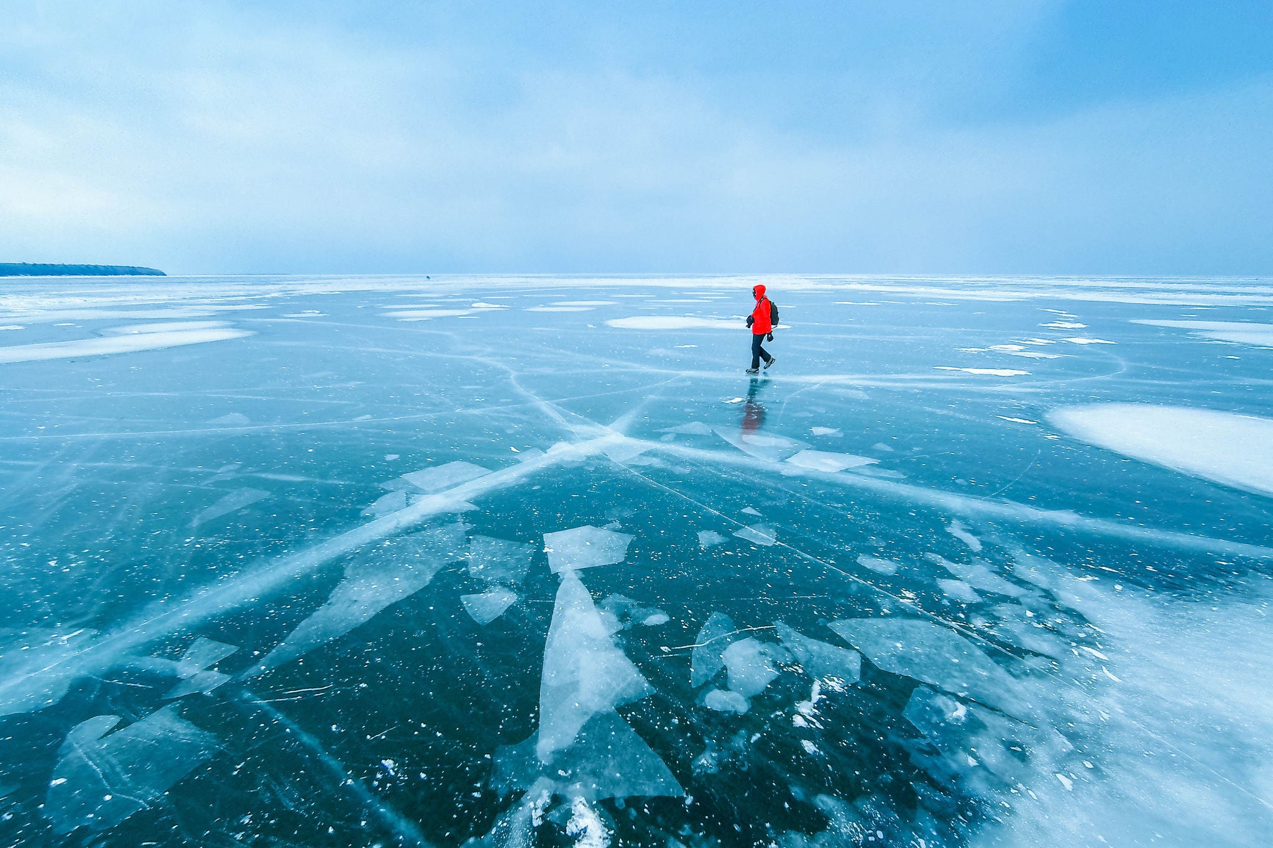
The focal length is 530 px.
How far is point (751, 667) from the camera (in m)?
2.055
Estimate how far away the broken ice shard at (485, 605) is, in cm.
241.0
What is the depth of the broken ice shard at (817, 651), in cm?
208.8
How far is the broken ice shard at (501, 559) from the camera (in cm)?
276.3
